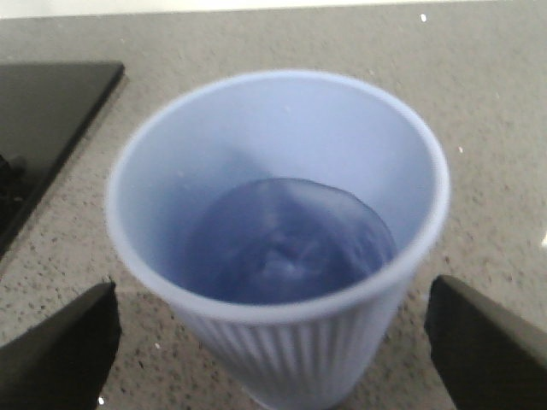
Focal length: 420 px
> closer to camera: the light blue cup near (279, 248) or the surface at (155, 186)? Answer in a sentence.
Pretty sure it's the surface at (155, 186).
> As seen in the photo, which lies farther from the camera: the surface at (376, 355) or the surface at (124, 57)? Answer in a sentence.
The surface at (124, 57) is farther.
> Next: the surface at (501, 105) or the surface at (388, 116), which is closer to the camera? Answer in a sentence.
The surface at (388, 116) is closest.
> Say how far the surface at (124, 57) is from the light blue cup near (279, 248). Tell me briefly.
Roughly 302 mm in a straight line.
